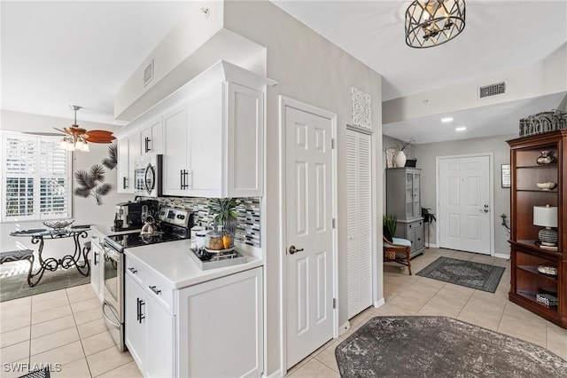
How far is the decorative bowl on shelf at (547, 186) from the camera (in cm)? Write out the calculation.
Edges: (536, 185), (556, 185)
Physical size: about 24.1 cm
Size in pixels = 556 - 536 = 20 px
Focal length: about 270 px
Depth = focal length * physical size / size in pixels = 270 * 24.1 / 20 = 325.4 cm
